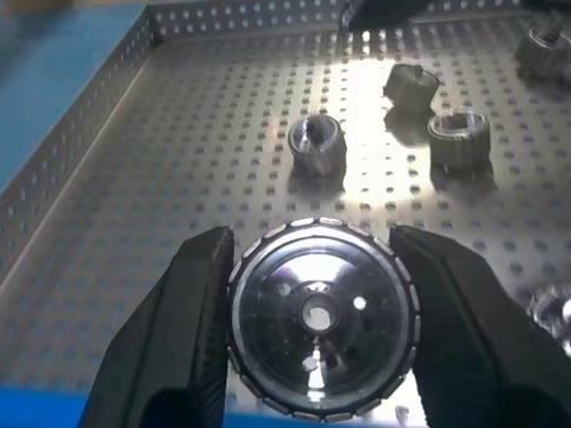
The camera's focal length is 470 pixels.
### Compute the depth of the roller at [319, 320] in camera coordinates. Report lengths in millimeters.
About 90 millimeters.

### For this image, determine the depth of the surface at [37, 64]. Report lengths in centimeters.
About 46.8 centimeters.

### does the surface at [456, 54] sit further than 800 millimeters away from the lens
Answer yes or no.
No.

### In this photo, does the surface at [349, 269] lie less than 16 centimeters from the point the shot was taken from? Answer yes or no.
Yes.

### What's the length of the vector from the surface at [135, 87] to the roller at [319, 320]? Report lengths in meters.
About 0.382 meters.

